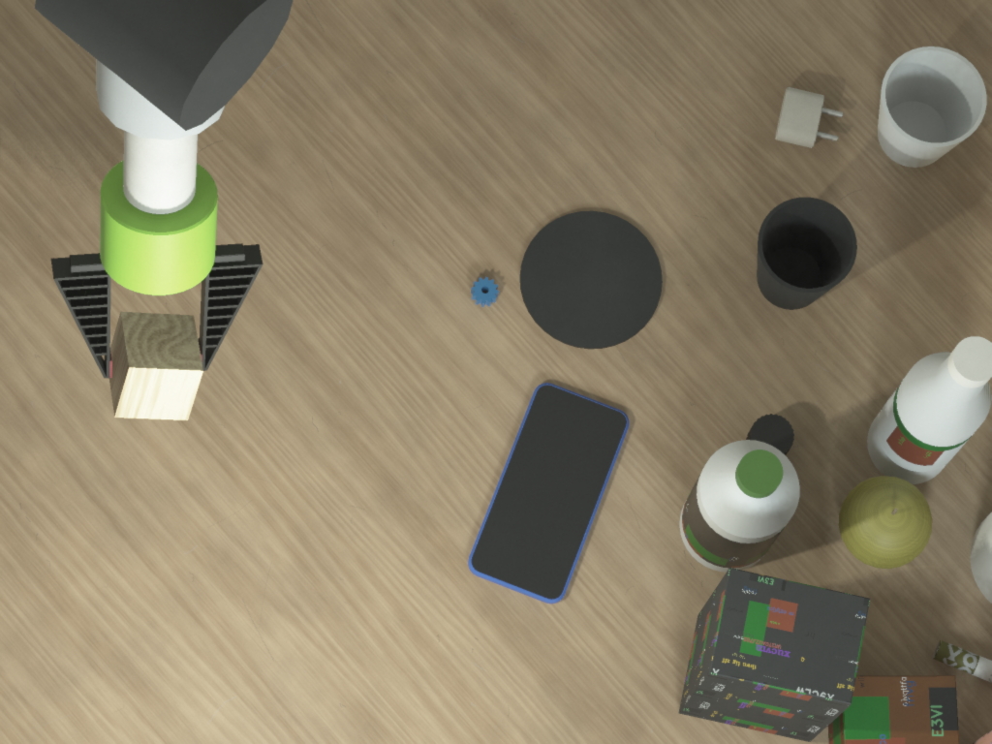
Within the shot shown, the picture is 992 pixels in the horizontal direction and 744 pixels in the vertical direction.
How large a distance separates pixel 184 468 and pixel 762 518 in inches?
16.34

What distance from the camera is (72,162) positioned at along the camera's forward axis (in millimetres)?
2240

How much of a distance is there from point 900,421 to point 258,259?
47.9 cm

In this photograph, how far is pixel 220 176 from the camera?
224.4 centimetres

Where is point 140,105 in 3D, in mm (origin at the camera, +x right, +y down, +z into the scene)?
(-200, -150, 1748)

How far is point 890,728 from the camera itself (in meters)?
2.104

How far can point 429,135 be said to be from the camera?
7.419 ft

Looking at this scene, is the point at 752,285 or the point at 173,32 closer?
the point at 173,32

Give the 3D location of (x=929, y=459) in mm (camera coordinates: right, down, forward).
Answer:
(298, 60, 2141)

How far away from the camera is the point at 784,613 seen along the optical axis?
2.011 m

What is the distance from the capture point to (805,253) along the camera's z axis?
7.385 feet

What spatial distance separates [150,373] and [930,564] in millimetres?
601

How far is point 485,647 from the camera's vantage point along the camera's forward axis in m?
2.166

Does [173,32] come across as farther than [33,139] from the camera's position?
No

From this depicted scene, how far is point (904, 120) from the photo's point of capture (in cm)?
228.2

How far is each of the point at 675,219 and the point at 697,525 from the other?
251 mm

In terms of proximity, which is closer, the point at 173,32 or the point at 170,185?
the point at 173,32
